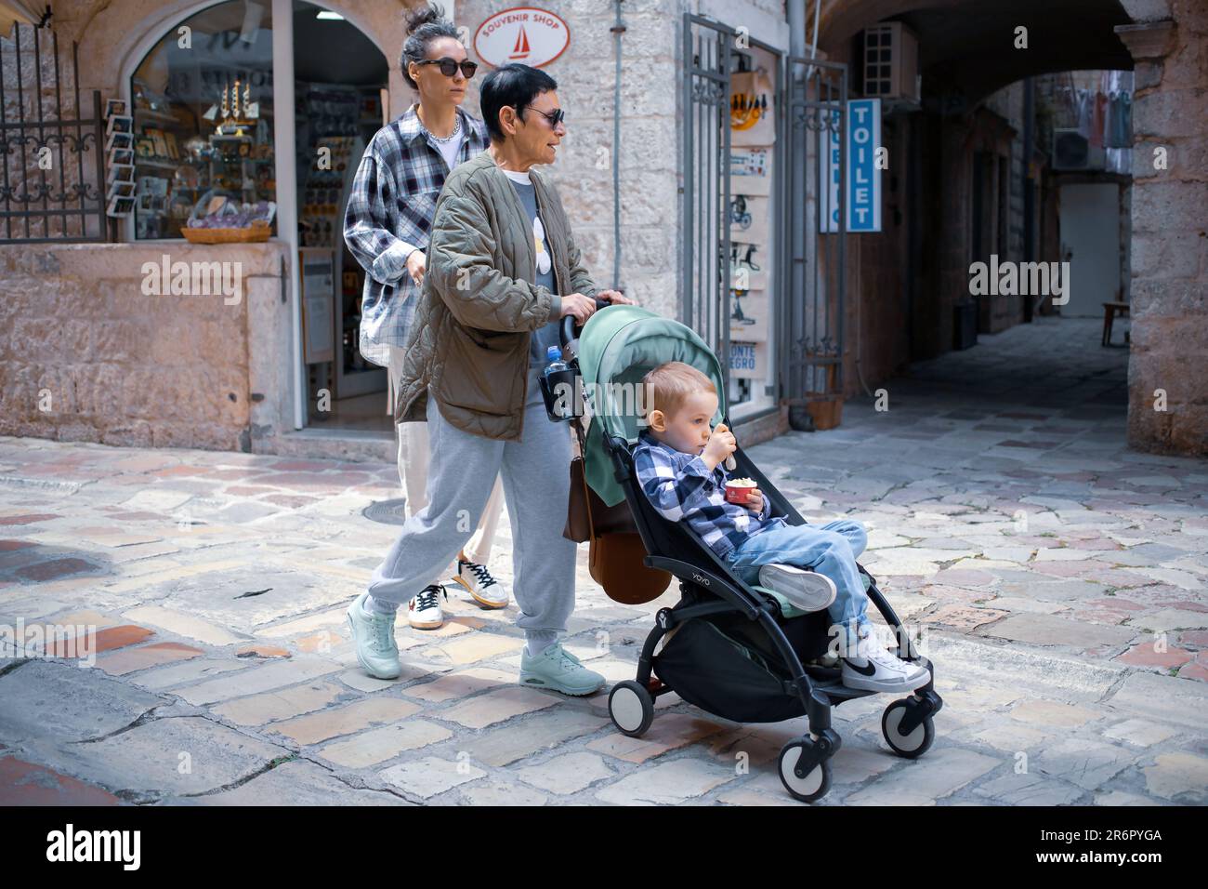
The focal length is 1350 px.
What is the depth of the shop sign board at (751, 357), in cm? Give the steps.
Edges: (729, 359), (768, 359)
Physical span: about 27.3 cm
Apparent span = 768 - 729 = 39 px
Distance = focal length * physical span / apparent span = 1350 * 27.3 / 39 = 945.0 cm
